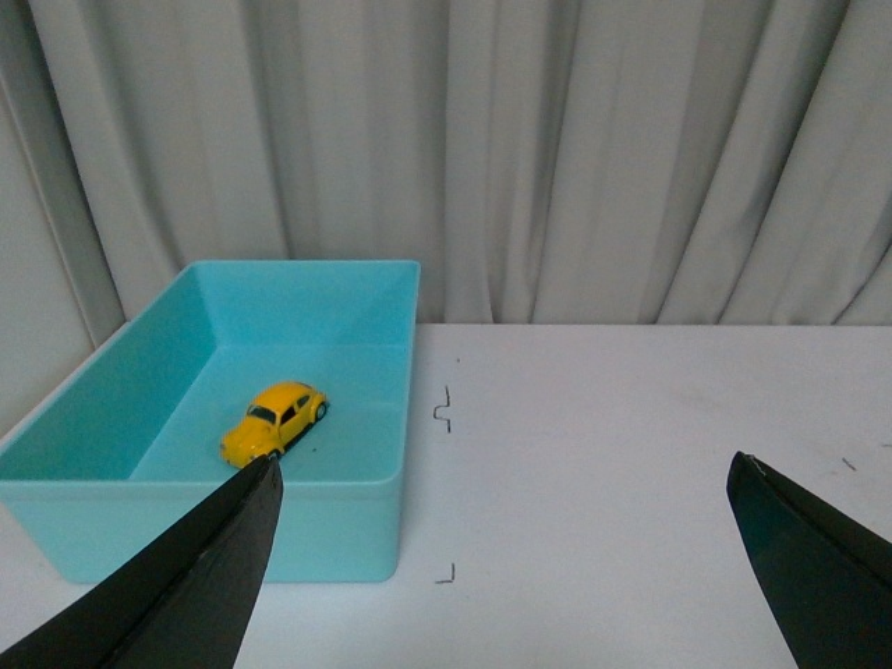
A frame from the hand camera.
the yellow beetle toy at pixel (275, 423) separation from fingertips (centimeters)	35.9
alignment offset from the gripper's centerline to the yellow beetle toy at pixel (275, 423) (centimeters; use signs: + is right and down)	[-14.0, 19.9]
